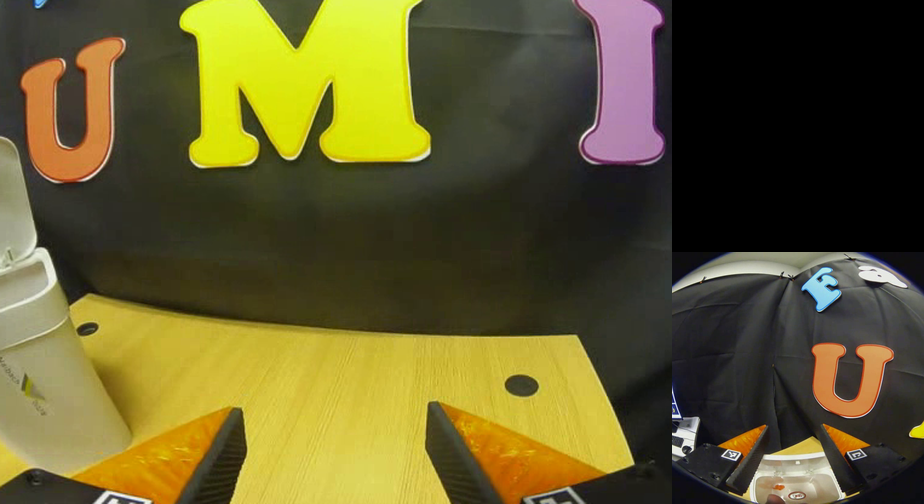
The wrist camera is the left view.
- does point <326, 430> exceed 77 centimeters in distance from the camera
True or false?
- false
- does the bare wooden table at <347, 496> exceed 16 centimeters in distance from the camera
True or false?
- true
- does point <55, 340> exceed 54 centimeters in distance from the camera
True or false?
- false
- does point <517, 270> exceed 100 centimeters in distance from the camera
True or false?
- false
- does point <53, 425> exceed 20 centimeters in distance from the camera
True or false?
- true
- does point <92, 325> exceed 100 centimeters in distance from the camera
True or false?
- false
